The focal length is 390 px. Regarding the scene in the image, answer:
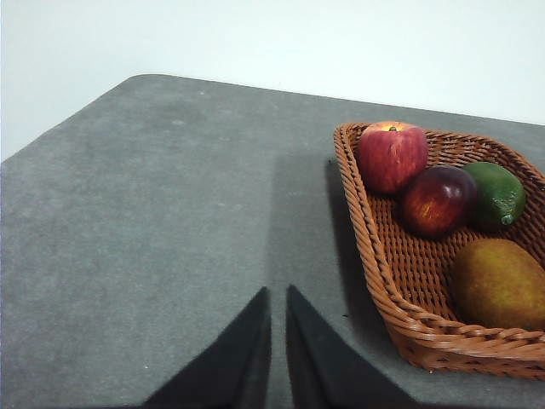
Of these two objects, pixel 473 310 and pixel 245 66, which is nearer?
pixel 473 310

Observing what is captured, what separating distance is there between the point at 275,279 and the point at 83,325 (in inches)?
5.20

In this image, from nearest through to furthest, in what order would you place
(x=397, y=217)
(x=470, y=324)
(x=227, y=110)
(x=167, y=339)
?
1. (x=167, y=339)
2. (x=470, y=324)
3. (x=397, y=217)
4. (x=227, y=110)

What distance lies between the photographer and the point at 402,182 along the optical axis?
374 mm

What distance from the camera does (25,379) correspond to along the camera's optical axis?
209 mm

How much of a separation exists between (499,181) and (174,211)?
29.5cm

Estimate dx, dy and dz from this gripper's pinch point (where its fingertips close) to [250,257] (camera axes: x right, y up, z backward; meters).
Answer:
(-0.024, -0.013, -0.191)

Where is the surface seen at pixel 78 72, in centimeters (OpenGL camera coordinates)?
(-35.9, 23.7, -69.7)

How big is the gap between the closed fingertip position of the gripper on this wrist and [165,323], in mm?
155

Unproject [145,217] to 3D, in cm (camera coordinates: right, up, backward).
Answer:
(-11.8, -1.1, -34.3)

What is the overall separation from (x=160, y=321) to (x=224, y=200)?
154 mm

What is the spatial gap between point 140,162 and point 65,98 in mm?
412

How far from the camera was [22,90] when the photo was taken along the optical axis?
71.3cm

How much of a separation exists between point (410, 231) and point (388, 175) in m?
0.059

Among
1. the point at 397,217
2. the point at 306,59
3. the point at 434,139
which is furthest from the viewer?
the point at 306,59

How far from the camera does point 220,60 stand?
684mm

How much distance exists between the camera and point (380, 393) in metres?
0.070

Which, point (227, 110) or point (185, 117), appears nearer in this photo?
point (185, 117)

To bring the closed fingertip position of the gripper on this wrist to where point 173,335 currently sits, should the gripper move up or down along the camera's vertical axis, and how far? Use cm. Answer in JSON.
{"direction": "down", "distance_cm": 5.2}

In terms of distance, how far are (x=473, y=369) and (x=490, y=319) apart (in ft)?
0.107

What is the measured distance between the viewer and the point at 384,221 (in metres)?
0.364

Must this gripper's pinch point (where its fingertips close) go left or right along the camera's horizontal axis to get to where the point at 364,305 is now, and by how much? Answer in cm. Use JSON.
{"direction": "right", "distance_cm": 6.1}

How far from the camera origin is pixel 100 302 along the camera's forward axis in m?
0.259

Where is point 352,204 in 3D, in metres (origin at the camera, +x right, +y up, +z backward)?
(0.057, 0.001, -0.295)

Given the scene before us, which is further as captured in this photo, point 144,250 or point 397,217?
point 397,217

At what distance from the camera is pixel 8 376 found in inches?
8.22

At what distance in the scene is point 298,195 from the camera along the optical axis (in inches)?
15.98
